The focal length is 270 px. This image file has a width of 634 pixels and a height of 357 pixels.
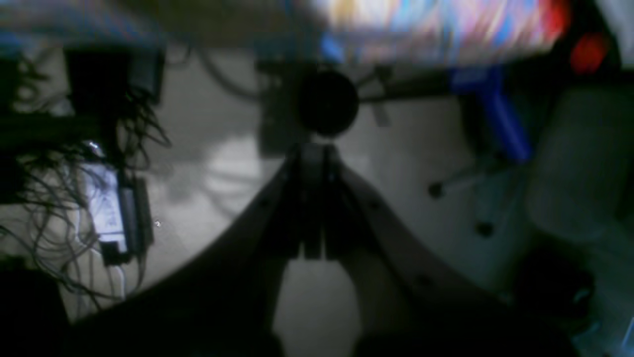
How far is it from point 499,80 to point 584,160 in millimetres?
166

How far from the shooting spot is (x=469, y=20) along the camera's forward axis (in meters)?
0.178

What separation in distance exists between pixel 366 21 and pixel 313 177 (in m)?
0.111

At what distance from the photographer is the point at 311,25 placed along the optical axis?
15.5cm

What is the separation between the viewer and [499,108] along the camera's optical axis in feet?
0.904

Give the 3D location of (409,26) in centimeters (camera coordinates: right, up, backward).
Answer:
(5.7, 9.3, -16.6)

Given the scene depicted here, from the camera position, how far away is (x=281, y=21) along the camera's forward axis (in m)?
0.152

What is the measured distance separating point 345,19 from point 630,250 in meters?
0.493

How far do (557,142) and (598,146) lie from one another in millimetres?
42

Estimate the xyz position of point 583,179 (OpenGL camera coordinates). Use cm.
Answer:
(32.2, -0.1, -32.3)

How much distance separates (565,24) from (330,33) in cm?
19.8

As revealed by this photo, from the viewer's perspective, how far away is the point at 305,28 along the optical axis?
0.160 m

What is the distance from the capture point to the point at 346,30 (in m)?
0.164

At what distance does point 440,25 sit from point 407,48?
28 millimetres

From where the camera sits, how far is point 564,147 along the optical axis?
1.052ft

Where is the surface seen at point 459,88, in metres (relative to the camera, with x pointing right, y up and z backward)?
(0.153, 0.097, -0.289)

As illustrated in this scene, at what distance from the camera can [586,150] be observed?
315mm

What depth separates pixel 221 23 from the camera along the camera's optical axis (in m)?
0.153
